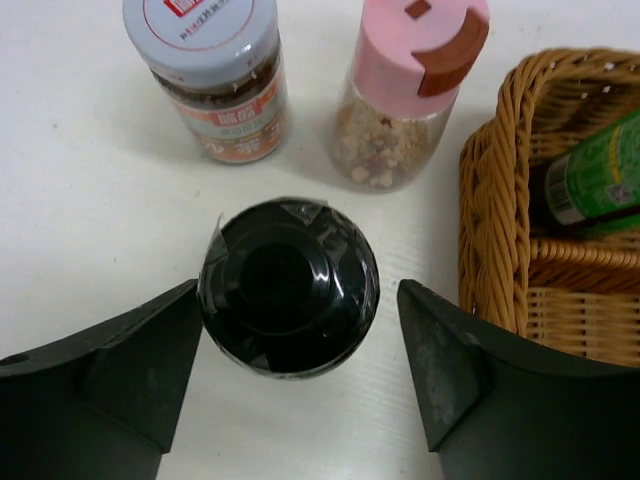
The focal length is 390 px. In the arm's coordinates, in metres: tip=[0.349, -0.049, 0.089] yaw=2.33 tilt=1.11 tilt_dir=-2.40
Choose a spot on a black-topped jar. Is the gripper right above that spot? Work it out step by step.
Black-topped jar: pixel (290, 284)
Spot straight below the gripper: (300, 288)
Gap right in the image ~ -0.003 m
Gap up in the image ~ -0.003 m
Image right, in the arm's axes = (cos(yaw), sin(yaw)) = (cos(2.33), sin(2.33)) = (-0.688, 0.725)
Image up, in the arm's axes = (-sin(yaw), cos(yaw)) = (-0.725, -0.688)
Move = gap right * image right + gap up * image up = -0.003 * (-0.688, 0.725) + (-0.003) * (-0.725, -0.688) = (0.004, 0.000) m
New position = tip + move = (0.349, -0.049) + (0.004, 0.000) = (0.353, -0.049) m
Length of the move = sqrt(0.004**2 + 0.000**2) = 0.004 m
Lined up (within 0.02 m)? 0.004 < 0.02, so yes
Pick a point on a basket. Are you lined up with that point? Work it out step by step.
Basket: pixel (567, 295)
Spot straight below the gripper: (300, 288)
Gap right in the image ~ 0.151 m
Gap up in the image ~ 0.005 m
Image right, in the arm's axes = (cos(yaw), sin(yaw)) = (cos(2.33), sin(2.33)) = (-0.688, 0.725)
Image up, in the arm's axes = (-sin(yaw), cos(yaw)) = (-0.725, -0.688)
Move = gap right * image right + gap up * image up = 0.151 * (-0.688, 0.725) + 0.005 * (-0.725, -0.688) = (-0.108, 0.106) m
New position = tip + move = (0.349, -0.049) + (-0.108, 0.106) = (0.241, 0.057) m
Length of the move = sqrt((-0.108)**2 + 0.106**2) = 0.151 m
Lined up (within 0.02 m)? 0.151 >= 0.02, so no
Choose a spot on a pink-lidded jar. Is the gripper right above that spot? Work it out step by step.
Pink-lidded jar: pixel (418, 47)
Spot straight below the gripper: (300, 288)
Gap right in the image ~ 0.040 m
Gap up in the image ~ 0.082 m
Image right, in the arm's axes = (cos(yaw), sin(yaw)) = (cos(2.33), sin(2.33)) = (-0.688, 0.725)
Image up, in the arm's axes = (-sin(yaw), cos(yaw)) = (-0.725, -0.688)
Move = gap right * image right + gap up * image up = 0.040 * (-0.688, 0.725) + 0.082 * (-0.725, -0.688) = (-0.087, -0.027) m
New position = tip + move = (0.349, -0.049) + (-0.087, -0.027) = (0.262, -0.076) m
Length of the move = sqrt((-0.087)**2 + (-0.027)**2) = 0.091 m
Lined up (within 0.02 m)? 0.091 >= 0.02, so no
